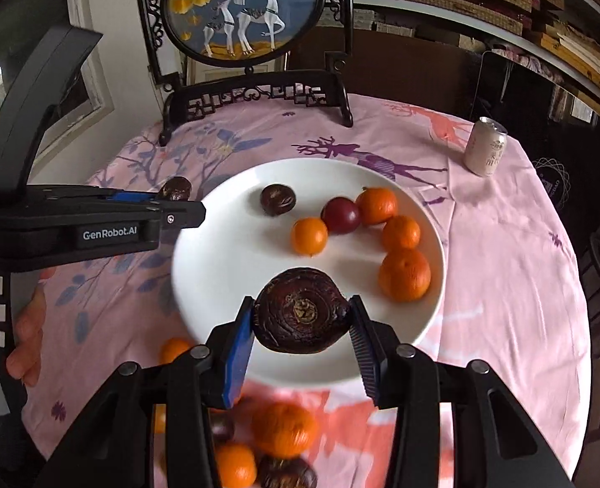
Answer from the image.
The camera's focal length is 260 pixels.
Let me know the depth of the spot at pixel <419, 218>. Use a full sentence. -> Looking through the camera, the spot at pixel <419, 218> is about 24 centimetres away.
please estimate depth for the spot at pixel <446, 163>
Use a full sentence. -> From the viewpoint of this photo, the spot at pixel <446, 163> is 36 centimetres away.
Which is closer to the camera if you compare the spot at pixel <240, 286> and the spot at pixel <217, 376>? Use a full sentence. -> Of the spot at pixel <240, 286> and the spot at pixel <217, 376>, nearest the camera position is the spot at pixel <217, 376>.
